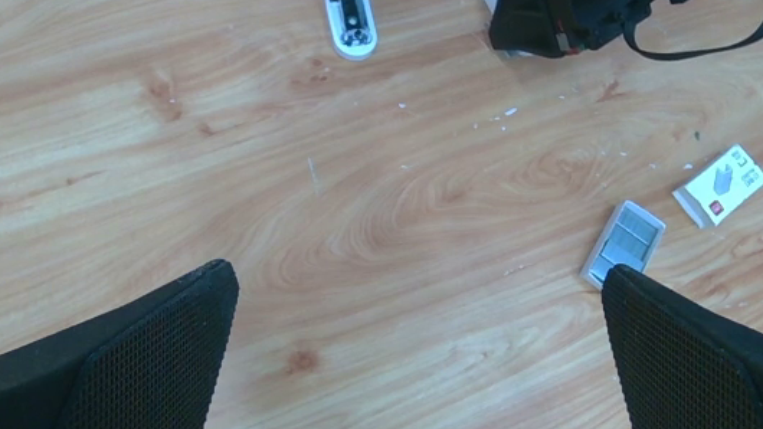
Q1. Let me know the depth of the small white box near (733, 177). Report lengths in cm. No need to be exact.
A1. 40

Q2. Find the left/right offset of the small white box near (733, 177) relative to the tips of the gripper. Report lengths in cm. No need to be exact.
A2. right: 20

